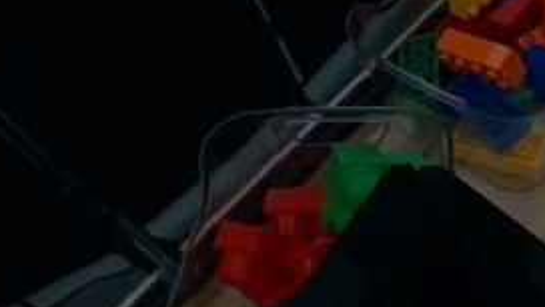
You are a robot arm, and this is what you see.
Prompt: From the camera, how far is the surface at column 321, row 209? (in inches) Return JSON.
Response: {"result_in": 18.7}

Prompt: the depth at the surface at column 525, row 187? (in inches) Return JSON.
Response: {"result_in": 18.3}

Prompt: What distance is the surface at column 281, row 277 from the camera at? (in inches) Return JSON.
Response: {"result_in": 18.2}

